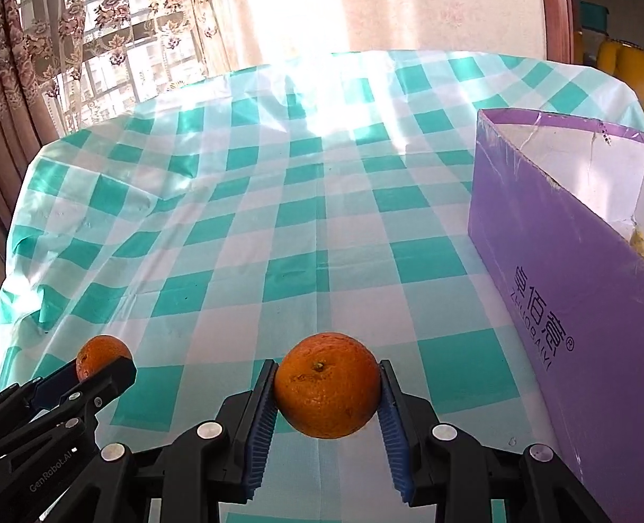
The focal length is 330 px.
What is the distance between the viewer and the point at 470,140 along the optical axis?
1.527 ft

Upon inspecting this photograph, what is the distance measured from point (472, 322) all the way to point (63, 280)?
0.463 m

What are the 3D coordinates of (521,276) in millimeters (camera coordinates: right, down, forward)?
(118, 6, 167)

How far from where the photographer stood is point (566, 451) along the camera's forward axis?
11.2 cm

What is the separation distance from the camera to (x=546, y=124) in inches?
9.03

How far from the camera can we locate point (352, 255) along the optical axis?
0.287 meters

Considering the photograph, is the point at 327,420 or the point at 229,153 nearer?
the point at 327,420

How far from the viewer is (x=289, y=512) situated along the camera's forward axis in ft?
0.423

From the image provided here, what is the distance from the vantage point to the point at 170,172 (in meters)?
0.514

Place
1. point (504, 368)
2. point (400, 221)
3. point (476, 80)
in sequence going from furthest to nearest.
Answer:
point (476, 80) > point (400, 221) > point (504, 368)

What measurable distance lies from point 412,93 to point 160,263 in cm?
51.1

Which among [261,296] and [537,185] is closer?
[537,185]

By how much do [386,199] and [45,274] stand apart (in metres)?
0.450

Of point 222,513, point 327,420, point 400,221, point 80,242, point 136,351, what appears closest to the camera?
point 327,420

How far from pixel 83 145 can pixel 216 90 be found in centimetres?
27.7

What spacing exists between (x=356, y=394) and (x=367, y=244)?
214 mm

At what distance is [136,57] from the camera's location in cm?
99.7

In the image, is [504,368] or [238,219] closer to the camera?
[504,368]

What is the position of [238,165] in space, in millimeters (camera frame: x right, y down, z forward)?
(-144, -167, 536)

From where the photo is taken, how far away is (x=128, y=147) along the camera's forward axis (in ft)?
1.621

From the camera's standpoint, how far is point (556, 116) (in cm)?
22.5

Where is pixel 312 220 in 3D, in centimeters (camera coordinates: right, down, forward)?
(-1.0, -4.4, 34.7)

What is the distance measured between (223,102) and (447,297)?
56.0 centimetres
